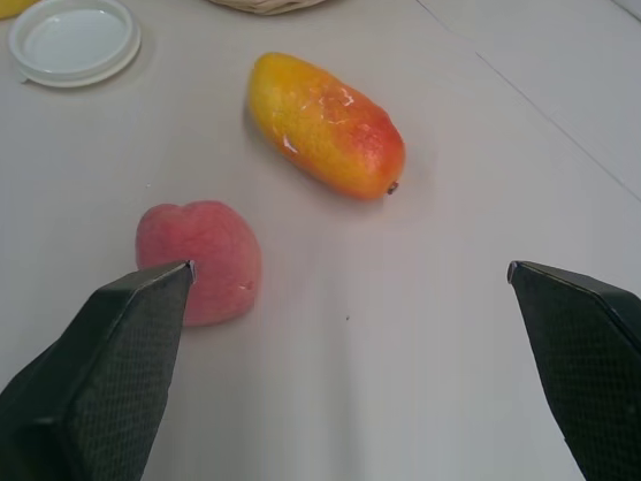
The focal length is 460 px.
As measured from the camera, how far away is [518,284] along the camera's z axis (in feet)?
0.327

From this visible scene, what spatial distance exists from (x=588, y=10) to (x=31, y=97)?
1.415 feet

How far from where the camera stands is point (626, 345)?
6.5 cm

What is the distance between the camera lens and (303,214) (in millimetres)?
264

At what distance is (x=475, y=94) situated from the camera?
32.4 centimetres

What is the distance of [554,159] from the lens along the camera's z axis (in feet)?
0.988

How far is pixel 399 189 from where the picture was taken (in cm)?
27.6

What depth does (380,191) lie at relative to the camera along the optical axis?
0.251 meters

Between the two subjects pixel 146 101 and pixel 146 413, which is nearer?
pixel 146 413

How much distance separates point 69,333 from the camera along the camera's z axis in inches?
2.58

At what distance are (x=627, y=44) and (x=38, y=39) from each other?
17.49 inches

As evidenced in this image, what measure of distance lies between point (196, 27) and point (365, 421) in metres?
0.291

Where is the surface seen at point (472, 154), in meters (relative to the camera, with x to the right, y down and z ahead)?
(0.098, -0.056, 0.296)

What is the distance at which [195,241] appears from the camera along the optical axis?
0.205 meters

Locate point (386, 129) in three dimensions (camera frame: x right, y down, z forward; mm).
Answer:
(35, -59, 242)

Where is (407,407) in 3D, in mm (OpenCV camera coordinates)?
(42, 81, 221)

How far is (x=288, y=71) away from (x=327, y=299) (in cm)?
12.9

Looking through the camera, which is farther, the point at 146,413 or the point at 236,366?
the point at 236,366

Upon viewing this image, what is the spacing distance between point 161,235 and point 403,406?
13.9 centimetres

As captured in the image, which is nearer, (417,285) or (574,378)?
(574,378)

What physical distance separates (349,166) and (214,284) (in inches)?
3.68
